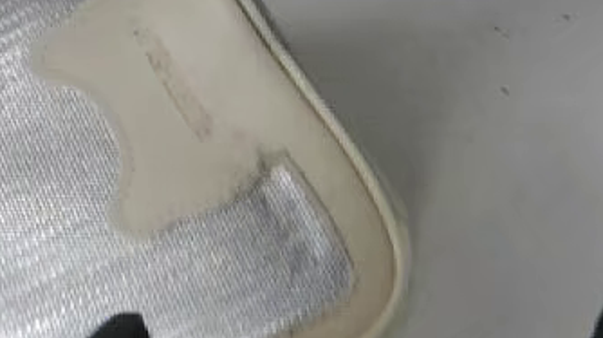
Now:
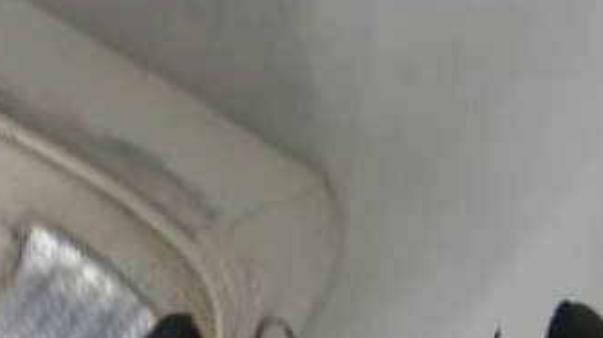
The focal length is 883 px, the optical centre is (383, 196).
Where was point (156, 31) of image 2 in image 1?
[344, 69]
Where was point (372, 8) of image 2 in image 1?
[527, 103]
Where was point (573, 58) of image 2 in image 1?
out of view
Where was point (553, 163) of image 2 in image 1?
out of view
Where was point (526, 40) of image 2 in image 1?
out of view
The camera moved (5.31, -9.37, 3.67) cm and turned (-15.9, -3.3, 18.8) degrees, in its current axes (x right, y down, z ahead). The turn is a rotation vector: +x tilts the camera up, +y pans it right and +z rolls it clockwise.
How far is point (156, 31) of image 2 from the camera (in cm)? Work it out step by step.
In image 1: (344, 69)
Lens distortion: small
Corrected for the turn = (344, 69) rotated by (15.9, 3.3, -18.8) degrees = (309, -180)
Parallax in y = -180 − 31 = -211 px
Pixels from centre = -180 − 196 = -376 px
Depth = (focal length × move down − pixels from centre × move ahead) / parallax = (883 × (-9.37) − (-376) × 3.67) / (-211) = (-8273.71 − (-1379.92)) / (-211) = -6893.79 / (-211) = 32.7 cm
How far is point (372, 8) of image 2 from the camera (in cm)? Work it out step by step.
In image 1: (527, 103)
Lens distortion: small
Corrected for the turn = (527, 103) rotated by (15.9, 3.3, -18.8) degrees = (509, -213)
Parallax in y = -213 − 8 = -221 px
Pixels from centre = -213 − 196 = -409 px
Depth = (focal length × move down − pixels from centre × move ahead) / parallax = (883 × (-9.37) − (-409) × 3.67) / (-221) = (-8273.71 − (-1501.03)) / (-221) = -6772.68 / (-221) = 30.6 cm
